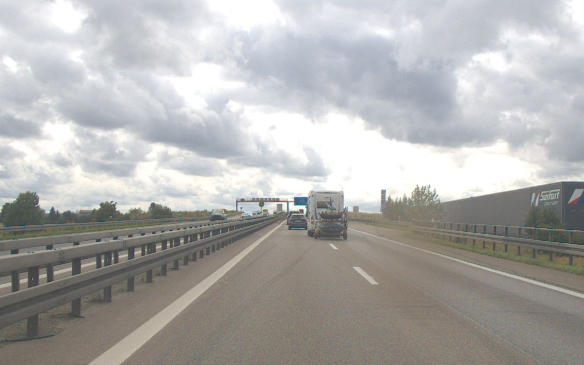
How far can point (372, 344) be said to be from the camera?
374 inches

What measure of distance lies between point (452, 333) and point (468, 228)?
34.2 m

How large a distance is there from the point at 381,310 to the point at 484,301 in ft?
8.57

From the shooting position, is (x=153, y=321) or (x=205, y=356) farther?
(x=153, y=321)

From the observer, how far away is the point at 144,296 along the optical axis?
14893mm

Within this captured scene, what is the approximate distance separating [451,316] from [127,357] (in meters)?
5.46

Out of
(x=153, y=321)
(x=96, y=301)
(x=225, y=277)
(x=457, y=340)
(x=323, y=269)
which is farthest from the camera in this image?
(x=323, y=269)

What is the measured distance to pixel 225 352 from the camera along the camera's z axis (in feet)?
29.5

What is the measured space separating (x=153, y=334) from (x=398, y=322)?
3435 millimetres

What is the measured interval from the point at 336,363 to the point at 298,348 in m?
0.96

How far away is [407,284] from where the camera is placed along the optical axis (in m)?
17.5

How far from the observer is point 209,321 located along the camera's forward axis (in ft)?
37.4

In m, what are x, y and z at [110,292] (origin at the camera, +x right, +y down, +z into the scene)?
(-3.11, 1.80, 13.93)

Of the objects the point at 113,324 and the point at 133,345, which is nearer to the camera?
the point at 133,345

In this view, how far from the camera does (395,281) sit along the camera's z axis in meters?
18.3

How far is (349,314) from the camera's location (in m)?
12.3

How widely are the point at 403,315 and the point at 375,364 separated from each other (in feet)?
13.8

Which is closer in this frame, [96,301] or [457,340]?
[457,340]

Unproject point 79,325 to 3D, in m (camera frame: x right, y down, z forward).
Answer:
(-2.90, 1.86, 11.09)

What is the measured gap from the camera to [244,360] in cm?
832

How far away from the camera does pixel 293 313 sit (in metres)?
12.4

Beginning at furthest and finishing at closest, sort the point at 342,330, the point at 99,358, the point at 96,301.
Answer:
the point at 96,301
the point at 342,330
the point at 99,358

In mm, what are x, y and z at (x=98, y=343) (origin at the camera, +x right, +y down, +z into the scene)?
(-2294, 1813, 9599)
